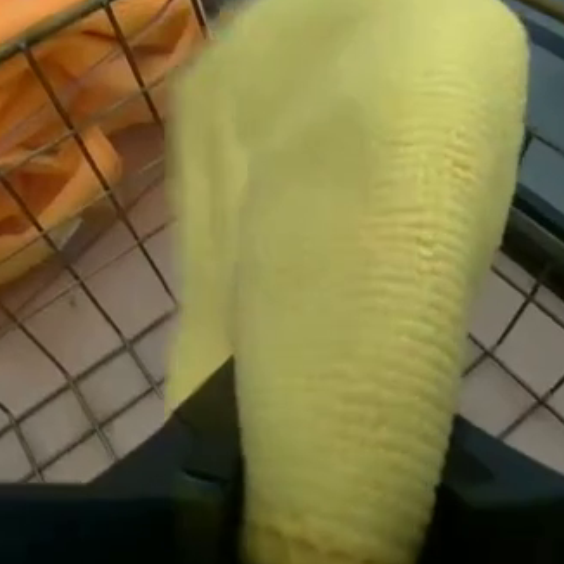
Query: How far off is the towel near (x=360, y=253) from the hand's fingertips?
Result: 4.5 centimetres
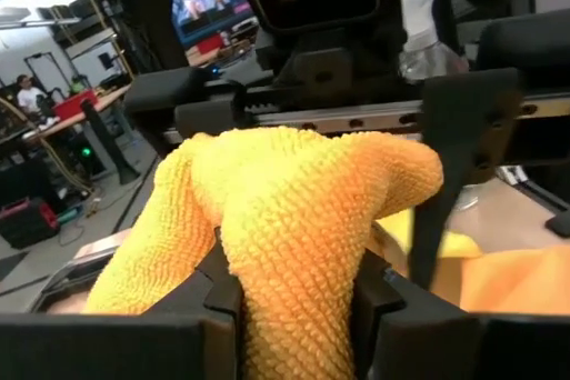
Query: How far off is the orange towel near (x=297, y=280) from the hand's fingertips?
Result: 3.5 centimetres
